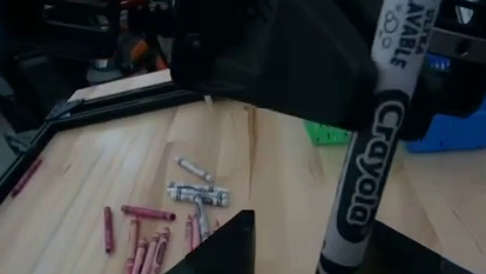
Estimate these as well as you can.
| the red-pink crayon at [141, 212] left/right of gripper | left |
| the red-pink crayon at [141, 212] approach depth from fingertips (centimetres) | 32 |
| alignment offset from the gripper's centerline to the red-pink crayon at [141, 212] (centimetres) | left 17, down 16 |
